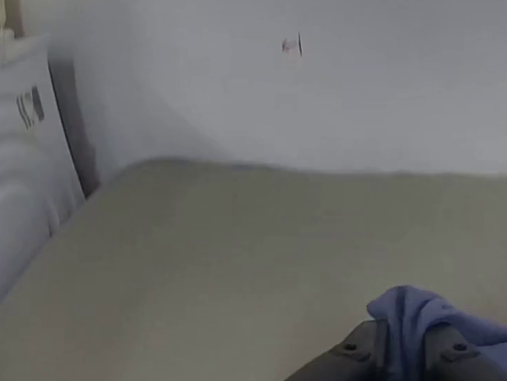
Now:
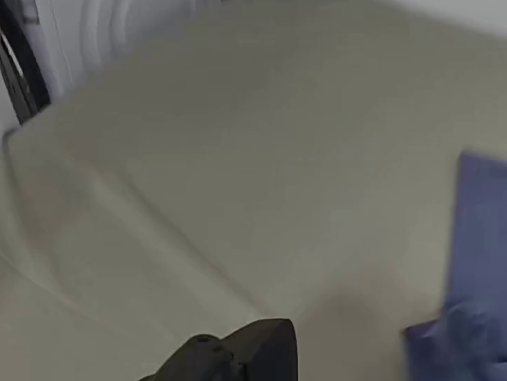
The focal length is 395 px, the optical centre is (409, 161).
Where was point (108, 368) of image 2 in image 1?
out of view
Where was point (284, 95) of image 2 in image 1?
[147, 368]
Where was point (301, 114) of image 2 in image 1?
out of view
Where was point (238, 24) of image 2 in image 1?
[93, 253]
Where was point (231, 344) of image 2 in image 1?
on the gripper
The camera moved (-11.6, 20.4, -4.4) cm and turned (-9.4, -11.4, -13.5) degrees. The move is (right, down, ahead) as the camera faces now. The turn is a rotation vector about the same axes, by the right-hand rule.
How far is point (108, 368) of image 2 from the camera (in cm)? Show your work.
In image 1: out of view, so can't triangulate
Estimated depth: about 21.4 cm
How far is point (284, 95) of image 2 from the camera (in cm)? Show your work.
In image 1: (147, 368)
Lens distortion: too large to triangulate
Estimated depth: about 51.8 cm
